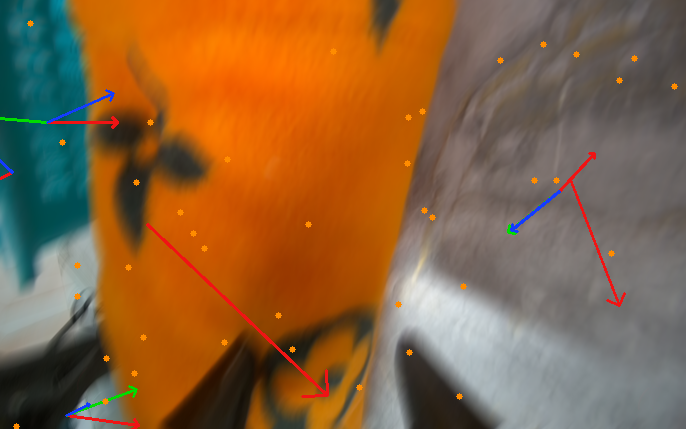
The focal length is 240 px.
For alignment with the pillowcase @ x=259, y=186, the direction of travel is left.
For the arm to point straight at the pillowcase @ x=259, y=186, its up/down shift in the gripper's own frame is 6.2 cm up.
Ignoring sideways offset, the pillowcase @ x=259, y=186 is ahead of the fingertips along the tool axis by 0.5 cm.
